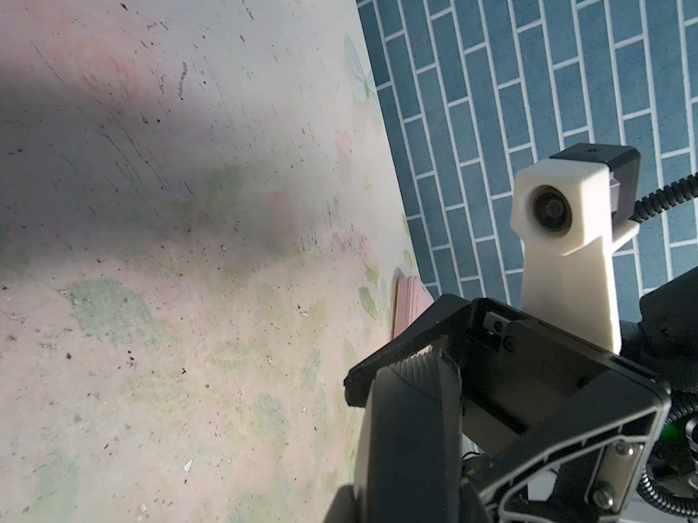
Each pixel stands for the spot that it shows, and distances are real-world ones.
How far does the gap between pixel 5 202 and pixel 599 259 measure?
25.6cm

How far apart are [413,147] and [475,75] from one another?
14.4 centimetres

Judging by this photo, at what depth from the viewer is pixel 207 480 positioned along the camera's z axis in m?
0.256

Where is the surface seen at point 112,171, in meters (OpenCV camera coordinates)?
(-0.129, -0.047, 0.238)

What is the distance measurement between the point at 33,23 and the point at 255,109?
0.152 metres

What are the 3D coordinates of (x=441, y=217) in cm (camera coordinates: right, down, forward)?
(16.6, -7.0, 66.5)

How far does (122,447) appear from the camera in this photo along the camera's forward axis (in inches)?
8.59

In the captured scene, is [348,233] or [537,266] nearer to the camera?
[537,266]

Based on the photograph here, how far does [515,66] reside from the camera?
1.823 ft

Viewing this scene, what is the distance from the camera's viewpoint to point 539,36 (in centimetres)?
53.1

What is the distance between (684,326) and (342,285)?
0.307 m

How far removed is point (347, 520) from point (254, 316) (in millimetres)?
244

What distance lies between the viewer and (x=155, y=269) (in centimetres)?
25.1

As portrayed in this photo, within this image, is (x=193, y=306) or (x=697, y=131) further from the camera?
(x=697, y=131)

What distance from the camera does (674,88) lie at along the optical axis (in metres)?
0.468

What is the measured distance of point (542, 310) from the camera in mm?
173

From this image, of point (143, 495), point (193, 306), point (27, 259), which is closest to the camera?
point (27, 259)

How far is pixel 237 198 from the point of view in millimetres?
315

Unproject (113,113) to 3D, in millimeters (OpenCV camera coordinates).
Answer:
(-131, -79, 245)

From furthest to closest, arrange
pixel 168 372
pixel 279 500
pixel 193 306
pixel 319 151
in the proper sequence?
pixel 319 151 → pixel 279 500 → pixel 193 306 → pixel 168 372

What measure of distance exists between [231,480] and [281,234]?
0.593ft

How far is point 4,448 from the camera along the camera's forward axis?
0.593 ft

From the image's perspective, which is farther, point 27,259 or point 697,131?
point 697,131
